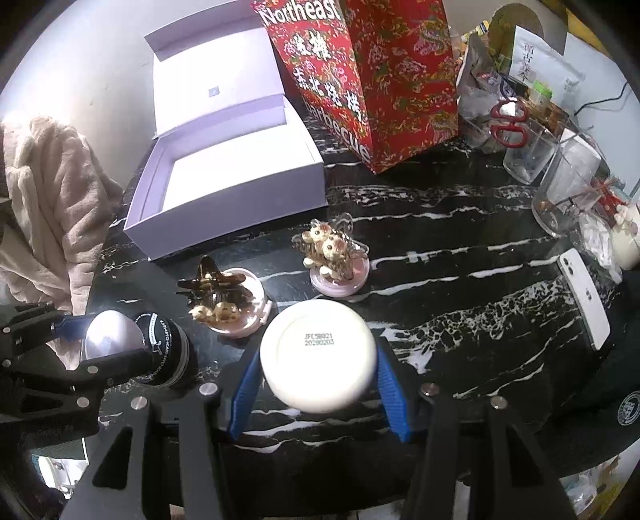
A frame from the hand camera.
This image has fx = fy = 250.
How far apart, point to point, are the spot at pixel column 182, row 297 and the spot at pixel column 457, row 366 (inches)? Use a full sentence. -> The spot at pixel column 457, row 366 lies at a distance from the spot at pixel column 182, row 297 of about 10 inches.
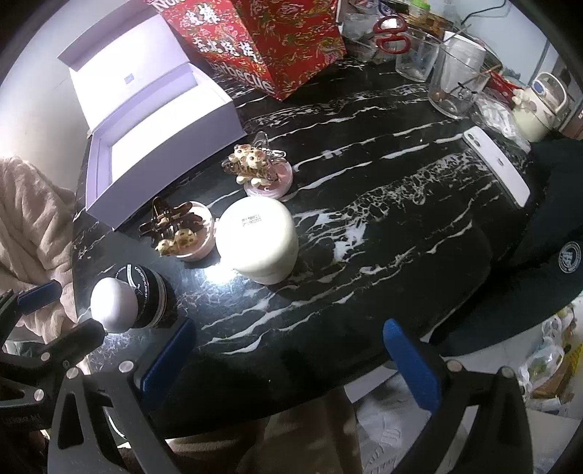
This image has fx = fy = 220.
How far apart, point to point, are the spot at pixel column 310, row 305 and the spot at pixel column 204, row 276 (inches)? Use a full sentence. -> The spot at pixel column 204, row 276 lies at a distance from the spot at pixel column 310, row 305 of about 4 inches.
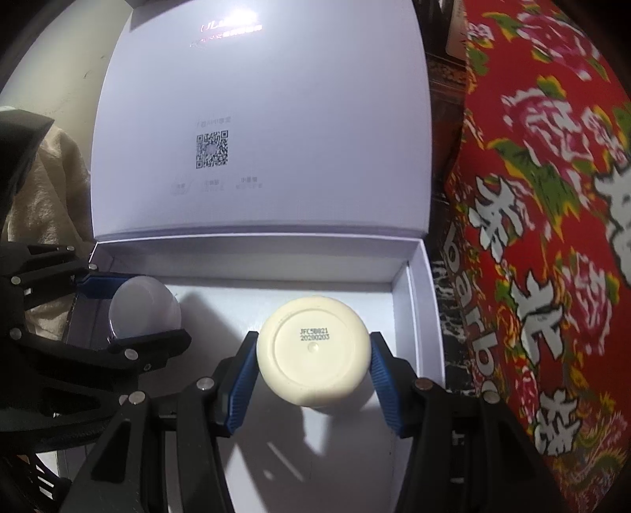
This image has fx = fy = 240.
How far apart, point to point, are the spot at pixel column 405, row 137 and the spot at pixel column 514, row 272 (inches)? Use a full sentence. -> The spot at pixel column 514, row 272 lies at a distance from the spot at pixel column 405, row 137 of about 3 inches.
